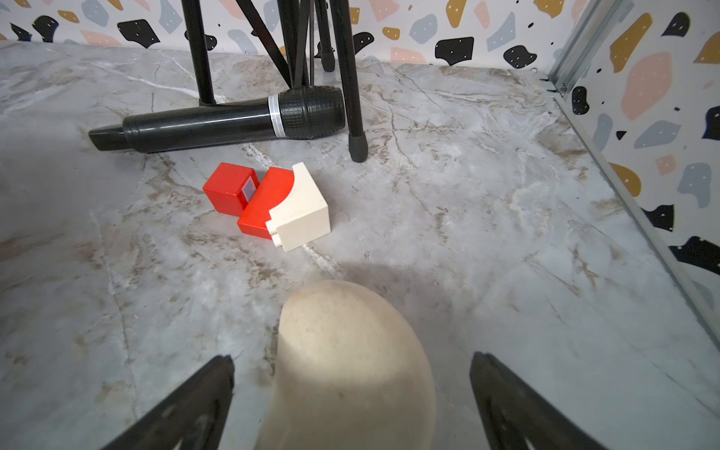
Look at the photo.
To bring the tool in line with the microphone at 303,113, nudge it left.
Along the gripper's pointing direction, the microphone at 303,113 lies ahead of the fingertips by 186 millimetres.
In the gripper frame, the microphone at 303,113's up/down displacement from the approach line is 69 millimetres up.
